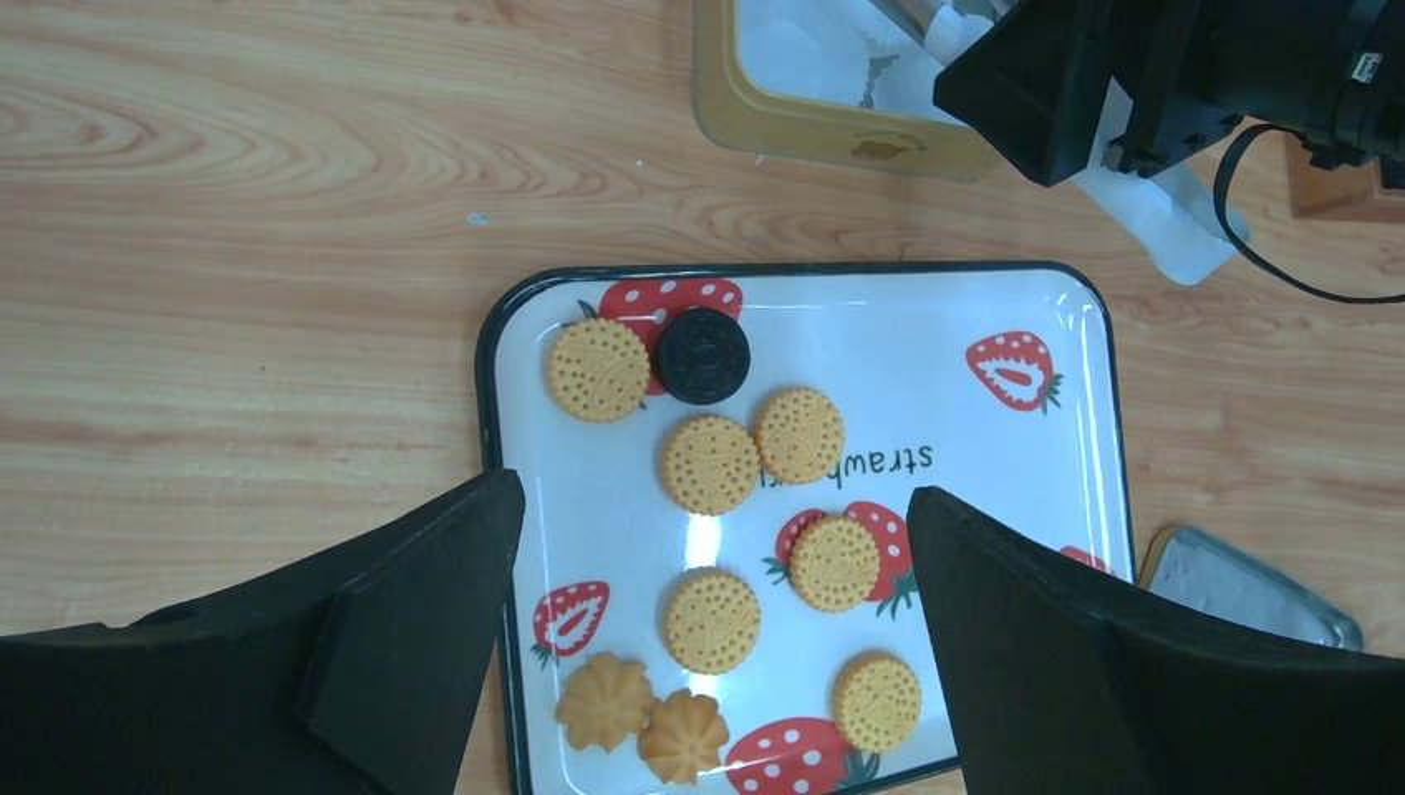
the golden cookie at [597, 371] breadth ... 5 centimeters
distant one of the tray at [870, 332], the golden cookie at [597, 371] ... The tray
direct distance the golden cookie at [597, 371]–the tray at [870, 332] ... 15 centimeters
